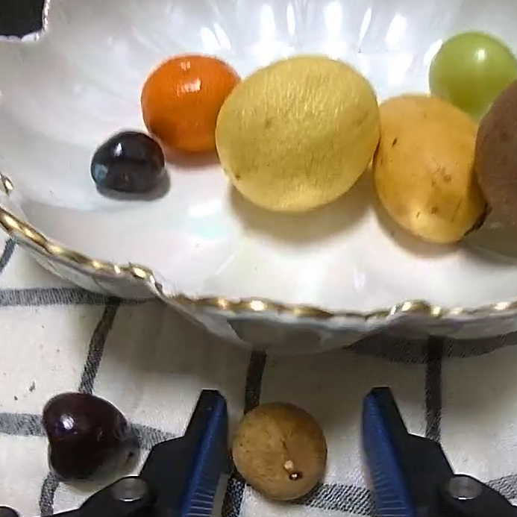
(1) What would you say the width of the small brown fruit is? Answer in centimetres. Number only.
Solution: 2.5
